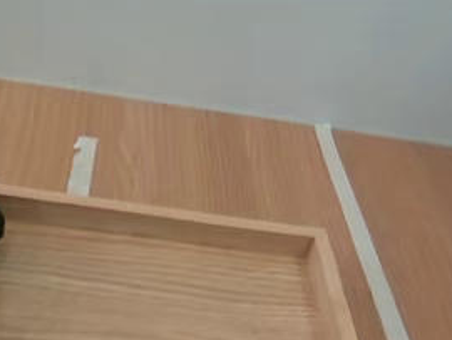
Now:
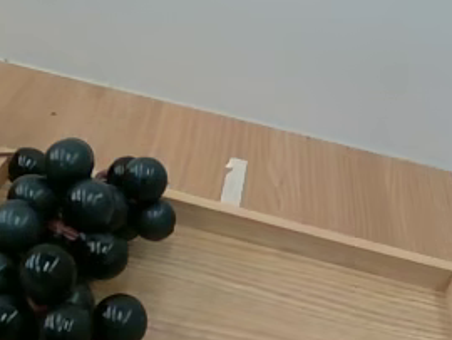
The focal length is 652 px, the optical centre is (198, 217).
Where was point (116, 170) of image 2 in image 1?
out of view
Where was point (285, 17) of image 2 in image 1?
out of view
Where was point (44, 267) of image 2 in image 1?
out of view
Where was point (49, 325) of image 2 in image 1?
out of view
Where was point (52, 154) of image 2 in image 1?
out of view
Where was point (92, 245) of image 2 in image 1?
out of view
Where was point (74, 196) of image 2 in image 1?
out of view
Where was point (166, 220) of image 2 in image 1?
out of view
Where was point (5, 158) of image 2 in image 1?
out of view
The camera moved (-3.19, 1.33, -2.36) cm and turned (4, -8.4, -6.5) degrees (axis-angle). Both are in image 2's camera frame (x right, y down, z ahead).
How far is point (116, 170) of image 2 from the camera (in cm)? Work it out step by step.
Match in image 1: out of view, so can't triangulate
Depth: about 31.1 cm
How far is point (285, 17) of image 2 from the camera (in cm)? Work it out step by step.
Match in image 1: out of view, so can't triangulate
Depth: about 43.9 cm
